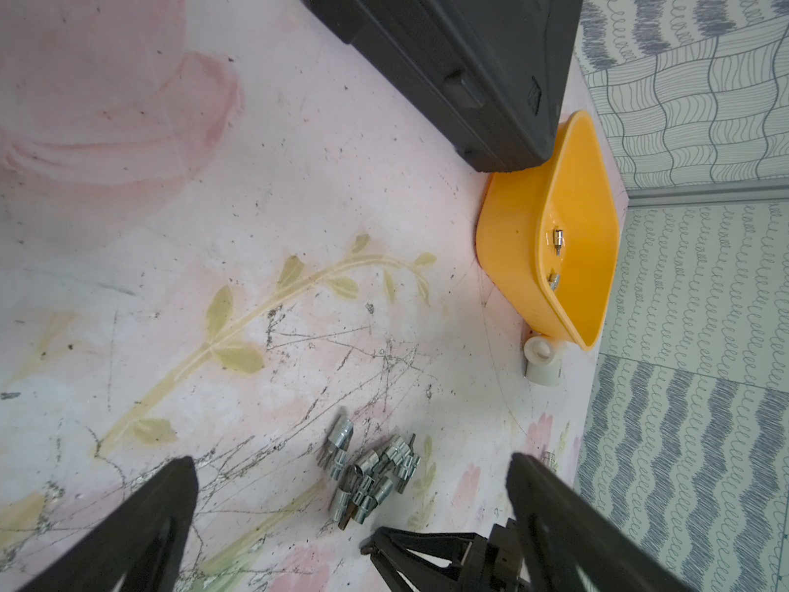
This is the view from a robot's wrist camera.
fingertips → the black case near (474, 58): 207 millimetres
